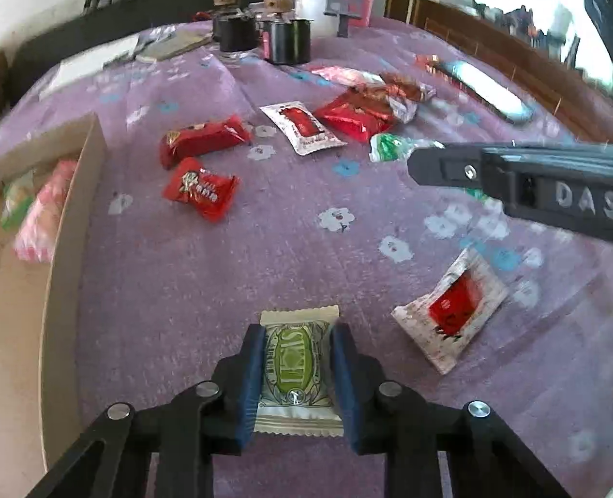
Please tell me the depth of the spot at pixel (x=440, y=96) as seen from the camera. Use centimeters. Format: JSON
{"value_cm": 30}
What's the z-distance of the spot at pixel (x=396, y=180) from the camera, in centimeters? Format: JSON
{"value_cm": 20}
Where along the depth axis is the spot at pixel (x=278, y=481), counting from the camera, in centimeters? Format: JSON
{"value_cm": 9}
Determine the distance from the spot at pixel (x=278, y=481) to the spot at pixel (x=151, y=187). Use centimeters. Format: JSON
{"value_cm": 19}
